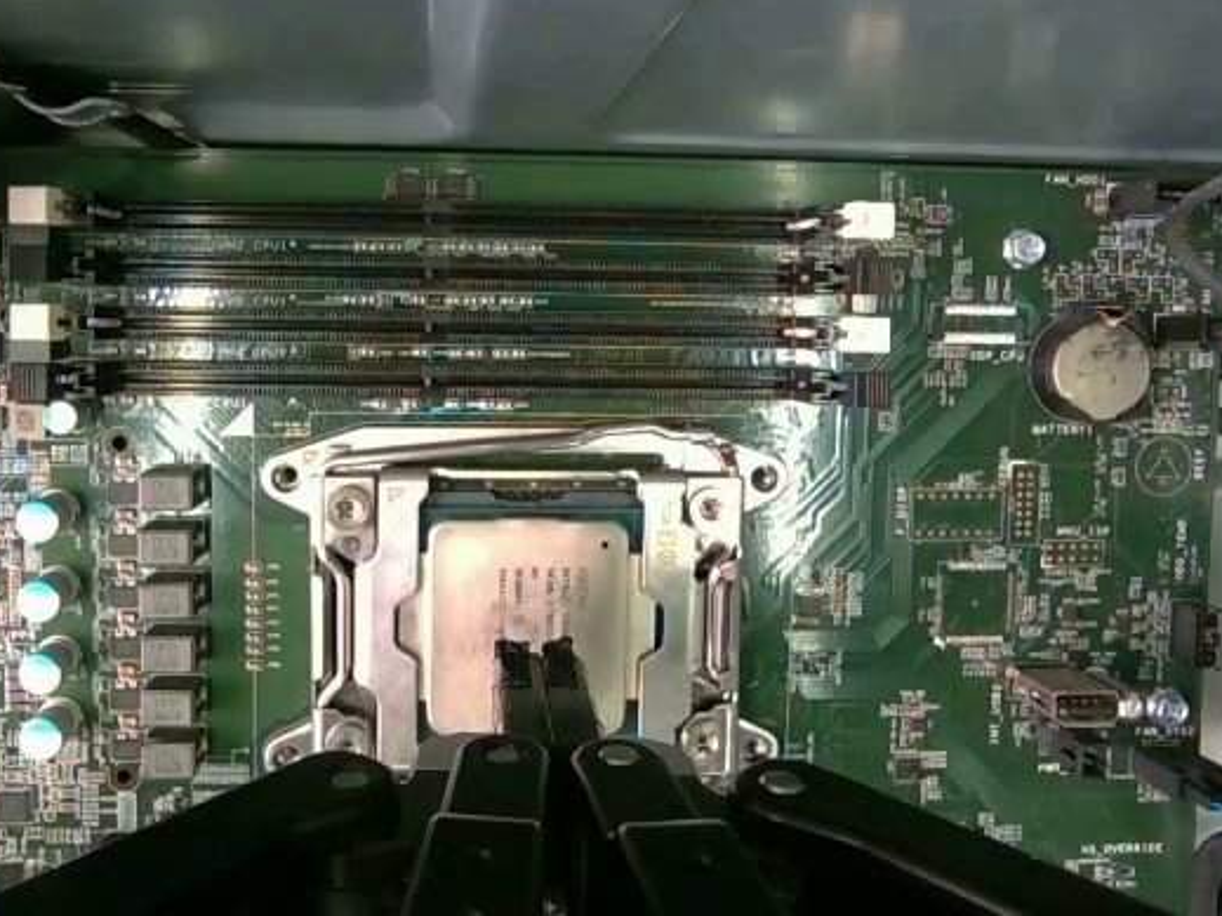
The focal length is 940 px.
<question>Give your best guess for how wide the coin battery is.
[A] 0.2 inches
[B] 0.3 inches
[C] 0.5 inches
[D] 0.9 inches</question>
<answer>D</answer>
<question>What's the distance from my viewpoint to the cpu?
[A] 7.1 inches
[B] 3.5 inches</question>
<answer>A</answer>
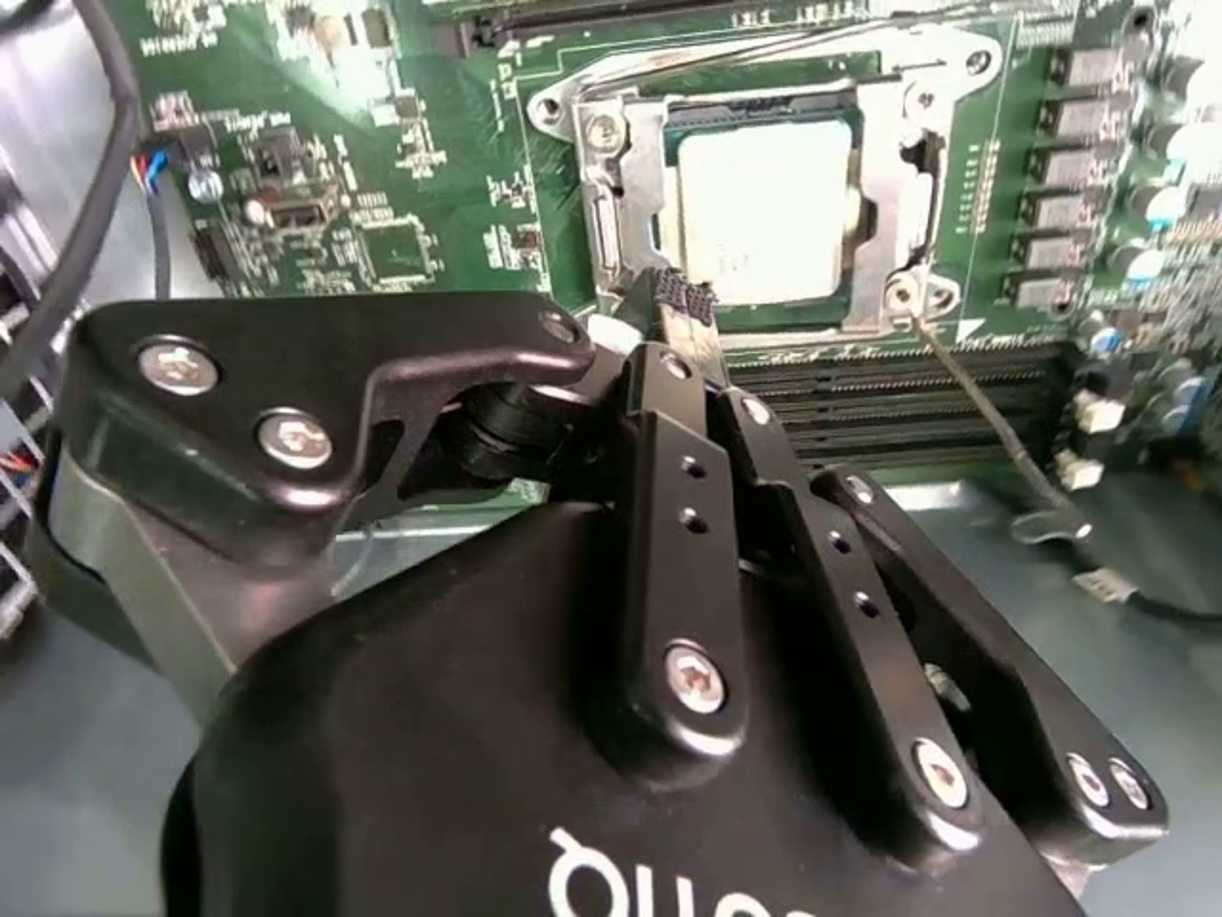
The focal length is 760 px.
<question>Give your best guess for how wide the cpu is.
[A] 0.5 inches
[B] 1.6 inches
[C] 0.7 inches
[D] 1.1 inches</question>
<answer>B</answer>
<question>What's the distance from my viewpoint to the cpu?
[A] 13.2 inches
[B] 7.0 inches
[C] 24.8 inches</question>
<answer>B</answer>
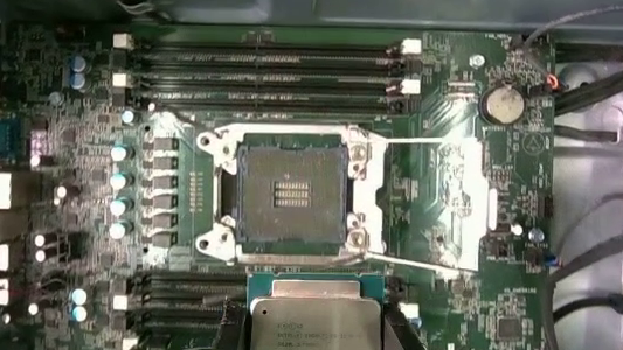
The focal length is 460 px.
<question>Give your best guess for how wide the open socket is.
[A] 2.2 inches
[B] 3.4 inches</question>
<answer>B</answer>
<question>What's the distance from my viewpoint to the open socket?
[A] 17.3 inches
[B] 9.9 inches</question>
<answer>B</answer>
